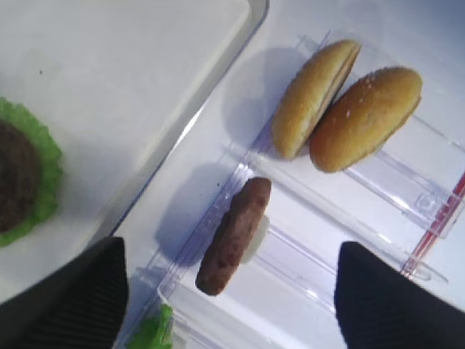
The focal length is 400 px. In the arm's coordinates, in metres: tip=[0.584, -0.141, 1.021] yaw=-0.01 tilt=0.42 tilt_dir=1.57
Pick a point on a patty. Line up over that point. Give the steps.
Patty: at (8, 166)
Spot straight below the gripper: (235, 226)
Gap right in the picture ≈ -0.160 m
Gap up in the picture ≈ 0.037 m
Picture right, in the arm's axes = (cos(yaw), sin(yaw)) = (cos(-0.01), sin(-0.01)) = (1.000, -0.010)
Picture up, in the arm's axes = (-sin(yaw), cos(yaw)) = (0.010, 1.000)
Move = gap right · picture right + gap up · picture up = -0.160 · (1.000, -0.010) + 0.037 · (0.010, 1.000) = (-0.160, 0.039) m
Goal = tip + move = (0.584, -0.141) + (-0.160, 0.039) = (0.424, -0.102) m
Length of the move = √((-0.160)² + 0.039²) = 0.165 m
Lined up already (within 0.02 m)? 0.165 ≥ 0.02, so no
